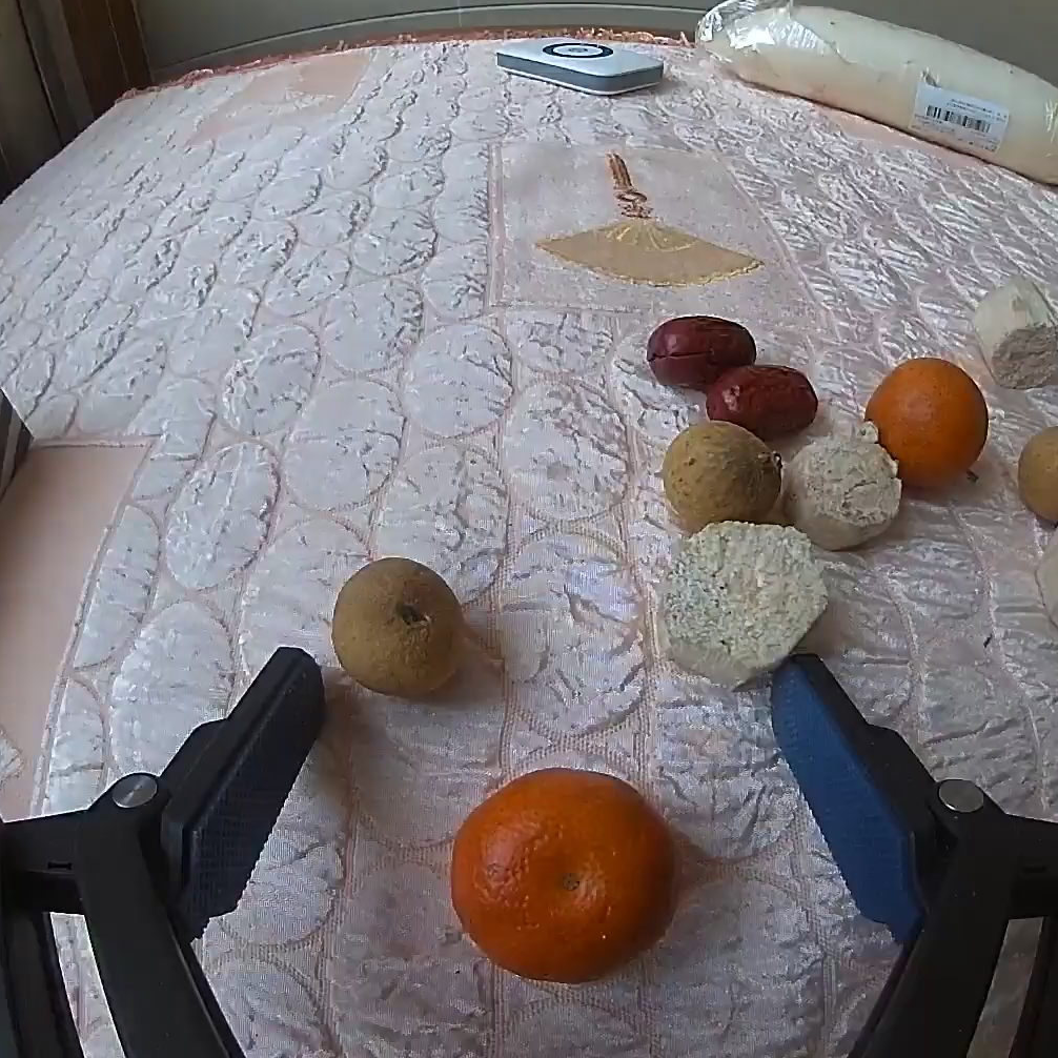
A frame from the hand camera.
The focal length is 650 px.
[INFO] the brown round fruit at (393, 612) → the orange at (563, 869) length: 5.0 cm
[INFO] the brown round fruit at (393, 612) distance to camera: 10.5 cm
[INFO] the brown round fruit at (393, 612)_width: 2.2 cm
